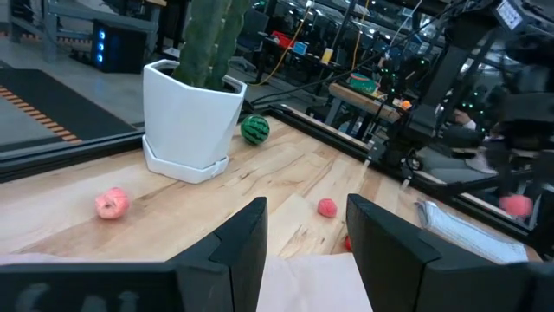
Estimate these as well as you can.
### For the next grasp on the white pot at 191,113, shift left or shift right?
Left.

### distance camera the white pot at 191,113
Maybe 353 mm.

